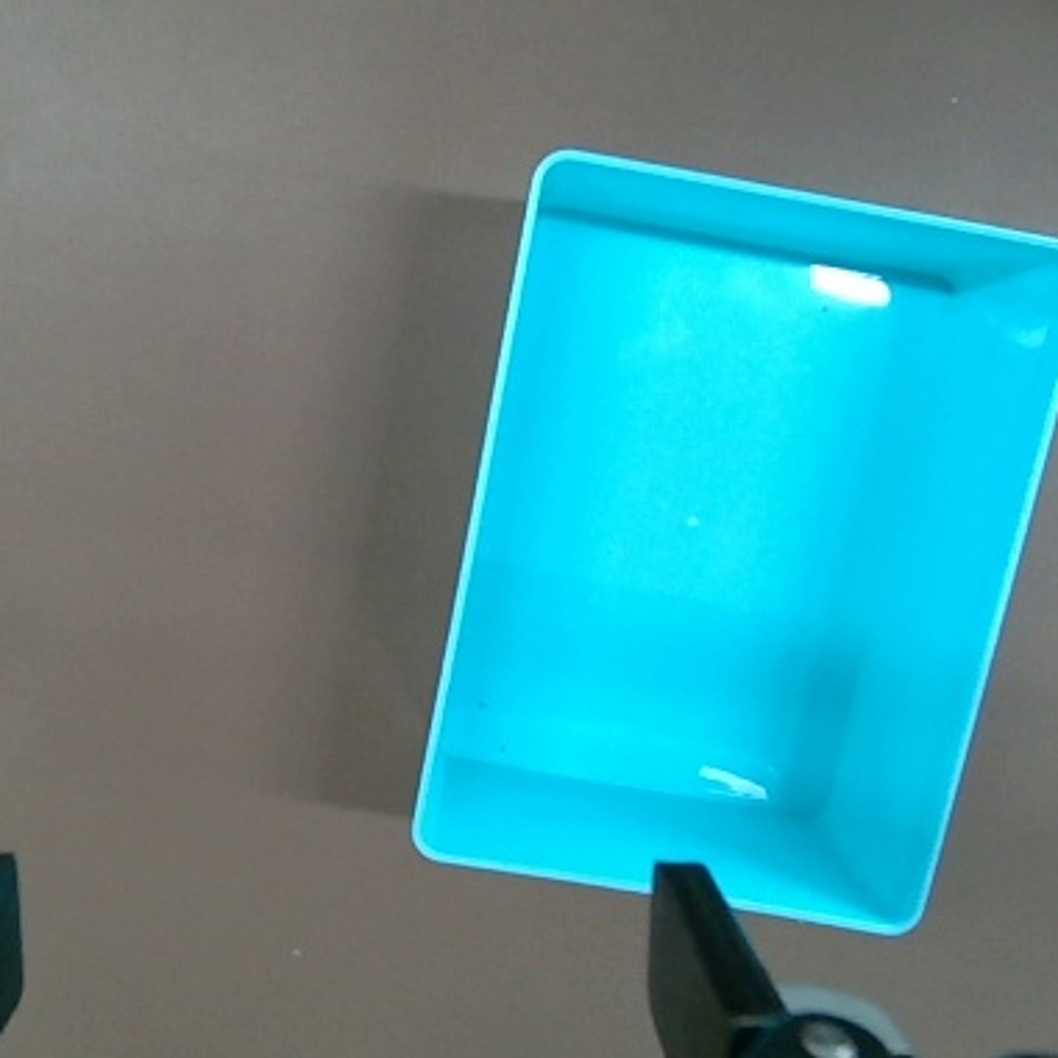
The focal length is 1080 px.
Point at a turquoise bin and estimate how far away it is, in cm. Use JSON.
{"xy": [778, 405], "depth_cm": 56.2}
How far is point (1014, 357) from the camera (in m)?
0.49
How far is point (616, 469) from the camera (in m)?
0.57
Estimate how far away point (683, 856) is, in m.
0.53
